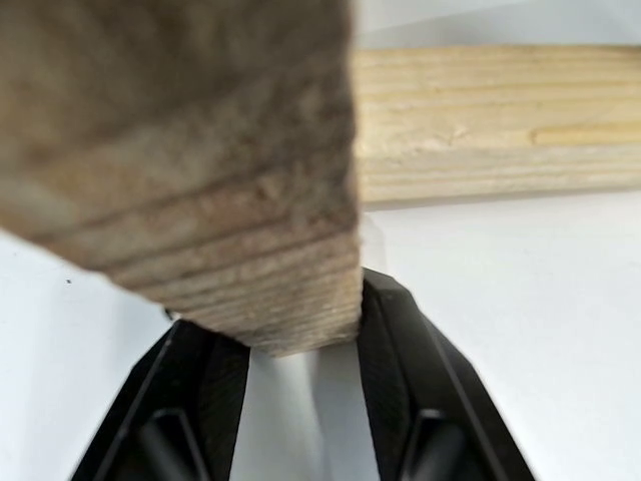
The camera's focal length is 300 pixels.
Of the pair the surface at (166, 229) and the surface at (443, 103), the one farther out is the surface at (443, 103).
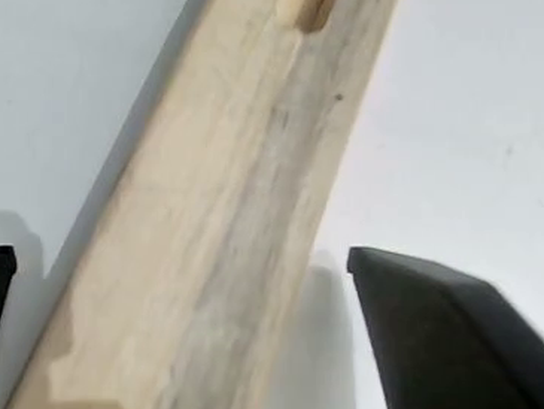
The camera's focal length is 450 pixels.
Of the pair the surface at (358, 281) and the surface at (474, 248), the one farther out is the surface at (474, 248).
